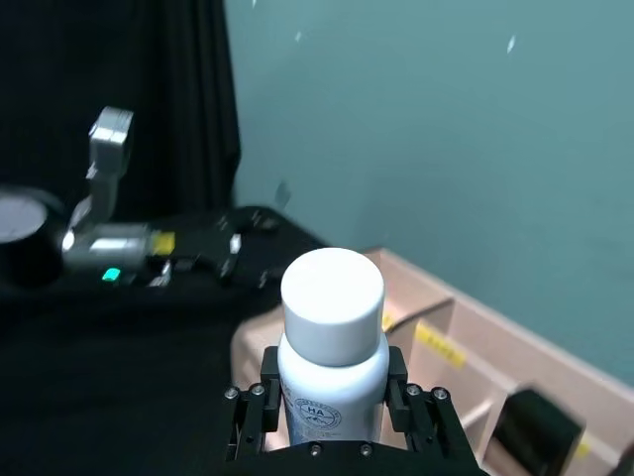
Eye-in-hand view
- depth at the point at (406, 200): 0.592 meters
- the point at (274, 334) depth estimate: 0.384 meters
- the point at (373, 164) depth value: 0.637 meters
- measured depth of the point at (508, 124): 0.441 meters
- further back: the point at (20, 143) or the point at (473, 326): the point at (20, 143)
